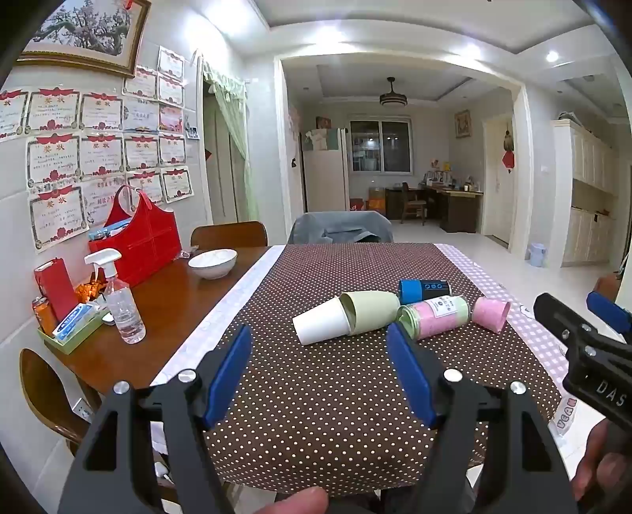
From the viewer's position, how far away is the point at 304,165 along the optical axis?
377.6 cm

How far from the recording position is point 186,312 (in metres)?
0.532

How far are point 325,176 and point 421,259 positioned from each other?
3.377 meters

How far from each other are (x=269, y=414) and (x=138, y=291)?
669 mm

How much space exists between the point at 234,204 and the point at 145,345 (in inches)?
87.18

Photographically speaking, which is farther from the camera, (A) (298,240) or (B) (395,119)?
(B) (395,119)

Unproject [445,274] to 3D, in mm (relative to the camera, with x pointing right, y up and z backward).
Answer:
(372, -30, -635)

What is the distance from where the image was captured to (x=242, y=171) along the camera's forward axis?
2300 mm

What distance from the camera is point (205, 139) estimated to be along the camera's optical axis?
2071 mm

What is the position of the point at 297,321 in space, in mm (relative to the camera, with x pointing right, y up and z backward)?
(-33, -96, -405)

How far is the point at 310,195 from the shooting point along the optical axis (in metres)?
3.963

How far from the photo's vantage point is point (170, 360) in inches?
14.31

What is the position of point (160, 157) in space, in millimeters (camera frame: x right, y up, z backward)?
(-854, 586, -1028)

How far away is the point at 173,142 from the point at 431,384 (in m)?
1.575

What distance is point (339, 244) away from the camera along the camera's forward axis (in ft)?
3.163

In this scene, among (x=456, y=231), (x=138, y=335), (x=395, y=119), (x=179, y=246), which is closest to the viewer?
(x=138, y=335)

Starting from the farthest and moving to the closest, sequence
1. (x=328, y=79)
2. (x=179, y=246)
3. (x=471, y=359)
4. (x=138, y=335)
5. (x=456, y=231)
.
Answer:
(x=456, y=231) → (x=328, y=79) → (x=179, y=246) → (x=138, y=335) → (x=471, y=359)

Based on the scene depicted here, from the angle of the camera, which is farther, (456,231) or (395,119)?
(395,119)

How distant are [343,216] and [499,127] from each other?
368.2 cm

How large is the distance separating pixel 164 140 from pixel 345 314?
4.433 ft

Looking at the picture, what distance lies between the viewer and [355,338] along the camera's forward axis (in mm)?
423

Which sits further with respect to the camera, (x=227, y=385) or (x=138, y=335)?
(x=138, y=335)

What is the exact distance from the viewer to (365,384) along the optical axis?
1.041ft
